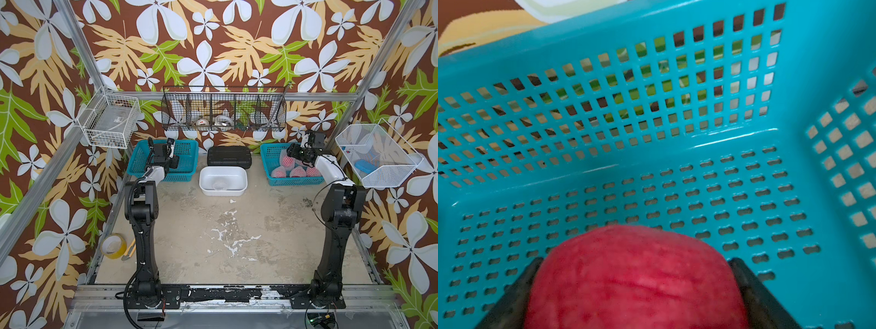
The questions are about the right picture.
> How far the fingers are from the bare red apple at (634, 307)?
roughly 3.9 centimeters
